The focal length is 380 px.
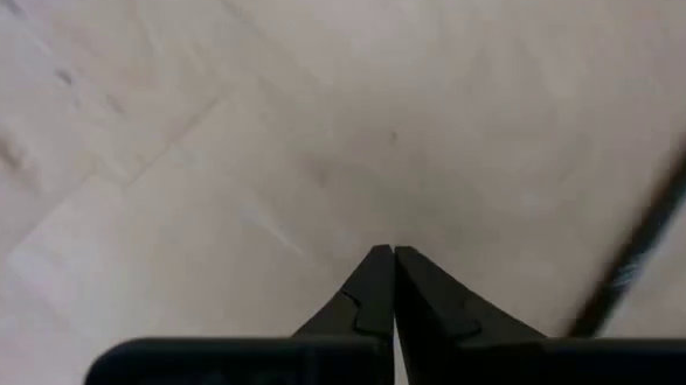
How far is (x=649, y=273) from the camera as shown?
4.72 inches

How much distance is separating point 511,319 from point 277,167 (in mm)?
79

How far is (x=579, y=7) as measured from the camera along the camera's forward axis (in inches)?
4.19

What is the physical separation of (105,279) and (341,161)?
8.9 centimetres

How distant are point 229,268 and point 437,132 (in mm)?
80

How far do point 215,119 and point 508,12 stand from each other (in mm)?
92

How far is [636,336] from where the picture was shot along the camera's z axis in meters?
0.124

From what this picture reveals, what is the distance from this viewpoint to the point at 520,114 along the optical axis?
11.3 centimetres

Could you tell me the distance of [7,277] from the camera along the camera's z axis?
12.9 cm

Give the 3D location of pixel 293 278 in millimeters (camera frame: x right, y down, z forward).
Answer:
(-16, 28, 125)

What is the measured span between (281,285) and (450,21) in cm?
9.7

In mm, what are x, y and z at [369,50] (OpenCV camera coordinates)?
(8, -42, 111)

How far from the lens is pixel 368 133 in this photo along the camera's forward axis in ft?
0.380

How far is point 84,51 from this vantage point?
114 millimetres

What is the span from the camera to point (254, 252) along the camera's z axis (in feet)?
0.408

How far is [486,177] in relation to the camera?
0.117 m

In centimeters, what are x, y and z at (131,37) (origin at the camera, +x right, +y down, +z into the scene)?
(-6.2, -4.6, 11.3)
